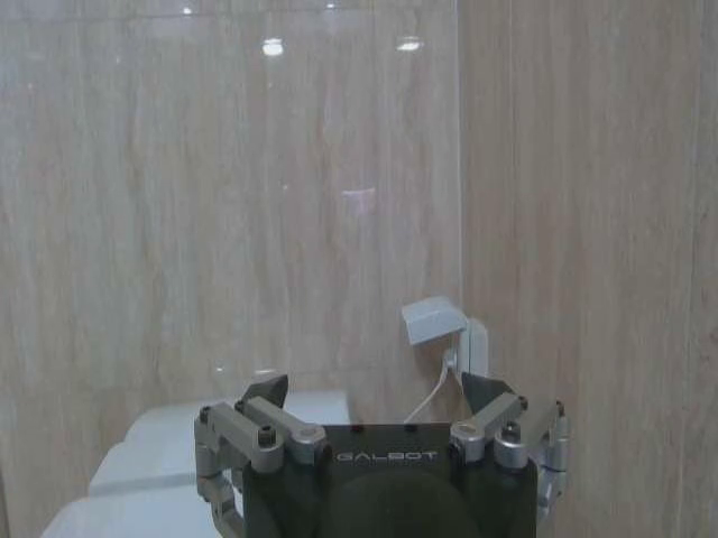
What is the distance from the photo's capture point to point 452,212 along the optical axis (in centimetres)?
79.7

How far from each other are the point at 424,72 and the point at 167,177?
22.42 inches

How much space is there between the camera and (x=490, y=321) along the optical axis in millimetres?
661

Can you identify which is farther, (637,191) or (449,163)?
(449,163)

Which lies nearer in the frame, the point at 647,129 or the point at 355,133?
the point at 647,129

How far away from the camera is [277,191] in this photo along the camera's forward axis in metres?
0.78

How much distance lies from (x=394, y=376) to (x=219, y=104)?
0.58 metres

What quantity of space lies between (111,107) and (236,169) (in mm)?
273

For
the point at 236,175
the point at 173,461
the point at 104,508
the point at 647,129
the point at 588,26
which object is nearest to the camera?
the point at 647,129

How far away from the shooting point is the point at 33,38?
753 mm

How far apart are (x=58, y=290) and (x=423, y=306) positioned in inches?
30.58

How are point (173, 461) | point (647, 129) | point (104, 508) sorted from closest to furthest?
point (647, 129), point (104, 508), point (173, 461)

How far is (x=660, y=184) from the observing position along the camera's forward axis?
0.30m

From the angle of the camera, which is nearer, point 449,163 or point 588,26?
point 588,26

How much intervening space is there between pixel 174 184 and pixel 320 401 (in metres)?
0.46

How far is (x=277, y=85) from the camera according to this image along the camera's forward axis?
0.76 meters

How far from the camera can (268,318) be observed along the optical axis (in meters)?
0.80

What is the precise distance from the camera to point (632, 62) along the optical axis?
33.0 cm

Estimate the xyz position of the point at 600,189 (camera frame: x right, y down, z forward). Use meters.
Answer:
(0.249, -0.066, 0.373)

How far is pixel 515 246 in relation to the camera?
0.56 meters

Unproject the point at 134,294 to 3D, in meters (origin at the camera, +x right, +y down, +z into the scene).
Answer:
(-0.490, 0.032, 0.784)

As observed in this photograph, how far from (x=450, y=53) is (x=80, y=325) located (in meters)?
0.91

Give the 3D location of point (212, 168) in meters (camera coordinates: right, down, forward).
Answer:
(-0.313, -0.168, 0.767)
